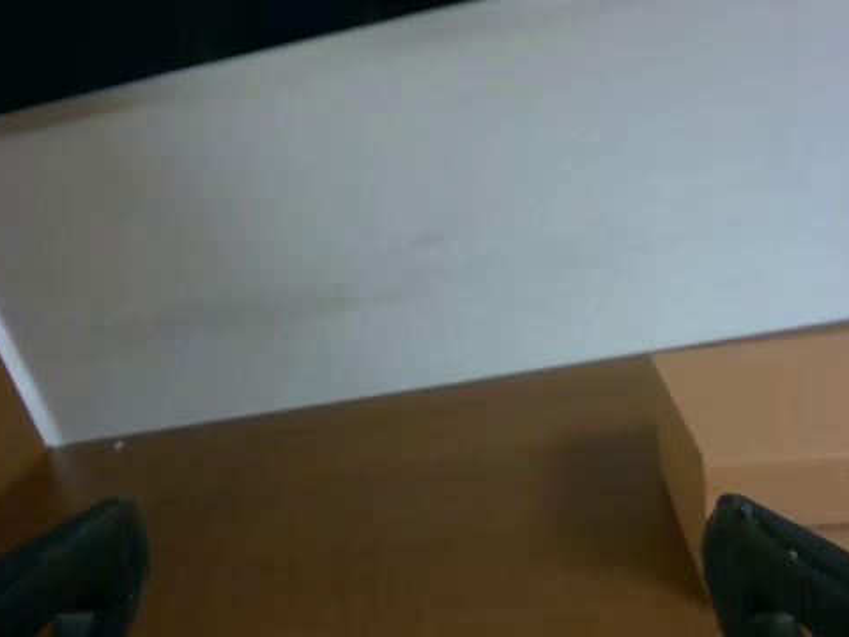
- required lateral move for the box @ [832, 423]: right
- the box depth (from camera): 29.5 centimeters
